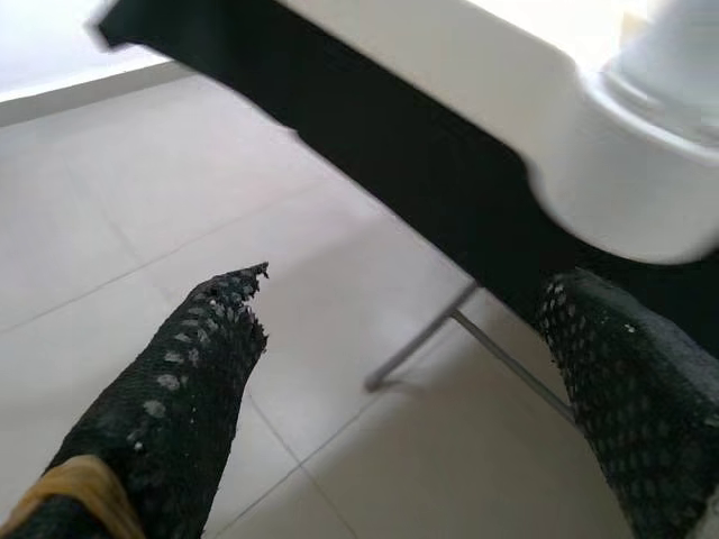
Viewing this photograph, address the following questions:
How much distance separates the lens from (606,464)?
0.076m

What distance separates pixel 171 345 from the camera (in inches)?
2.77

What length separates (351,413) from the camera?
84.2 centimetres

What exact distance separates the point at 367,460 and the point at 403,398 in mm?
130

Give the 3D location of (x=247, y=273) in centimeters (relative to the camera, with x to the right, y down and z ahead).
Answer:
(-2.4, 0.2, 10.0)

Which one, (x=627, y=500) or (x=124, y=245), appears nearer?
(x=627, y=500)

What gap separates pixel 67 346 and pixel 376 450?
0.601 meters

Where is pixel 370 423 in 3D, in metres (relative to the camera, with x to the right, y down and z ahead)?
(0.021, 0.289, 0.830)

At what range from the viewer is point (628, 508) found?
0.237ft

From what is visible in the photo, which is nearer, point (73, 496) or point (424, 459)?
point (73, 496)

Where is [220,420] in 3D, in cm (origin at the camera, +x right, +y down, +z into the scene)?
(-2.2, 2.5, 7.2)

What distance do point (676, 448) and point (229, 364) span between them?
67 millimetres

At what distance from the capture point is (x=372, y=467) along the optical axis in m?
0.795

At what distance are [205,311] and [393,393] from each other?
0.819 m

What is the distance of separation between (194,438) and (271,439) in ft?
2.640

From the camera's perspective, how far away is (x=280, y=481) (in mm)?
771

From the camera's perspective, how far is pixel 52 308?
88.0cm

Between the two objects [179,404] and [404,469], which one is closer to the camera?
[179,404]

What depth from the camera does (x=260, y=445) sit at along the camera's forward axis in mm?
799

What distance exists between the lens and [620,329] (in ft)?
0.237

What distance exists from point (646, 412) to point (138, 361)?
0.247 ft
